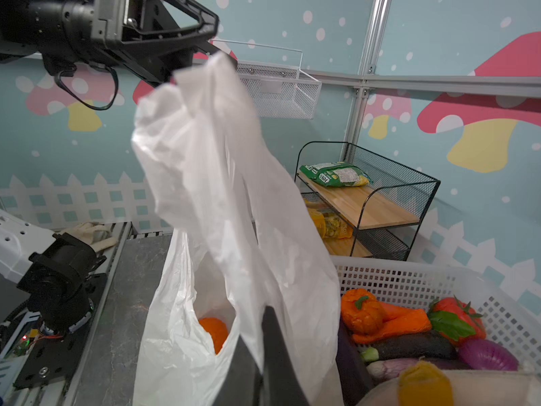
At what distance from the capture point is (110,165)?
59.4cm

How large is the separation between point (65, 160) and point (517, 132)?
0.98 meters

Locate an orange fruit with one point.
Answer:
(213, 332)

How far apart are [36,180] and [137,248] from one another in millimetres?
298

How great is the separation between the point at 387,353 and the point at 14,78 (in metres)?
0.89

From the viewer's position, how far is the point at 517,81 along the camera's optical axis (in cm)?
39.1

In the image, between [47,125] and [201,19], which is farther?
[47,125]

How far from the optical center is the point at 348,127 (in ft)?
2.60

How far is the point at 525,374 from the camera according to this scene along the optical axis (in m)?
0.18

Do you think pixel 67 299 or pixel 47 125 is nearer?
pixel 67 299

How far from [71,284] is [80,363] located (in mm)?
122

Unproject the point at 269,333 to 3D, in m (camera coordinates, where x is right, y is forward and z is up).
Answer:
(0.000, 0.077, -0.040)

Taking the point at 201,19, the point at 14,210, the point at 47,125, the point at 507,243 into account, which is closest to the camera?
the point at 201,19

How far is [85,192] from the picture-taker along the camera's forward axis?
60.2 centimetres

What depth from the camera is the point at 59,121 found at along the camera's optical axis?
1.701 feet

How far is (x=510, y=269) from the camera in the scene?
460mm

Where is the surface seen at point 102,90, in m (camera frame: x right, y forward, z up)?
(-0.404, 0.521, 0.253)

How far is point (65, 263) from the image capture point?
336mm
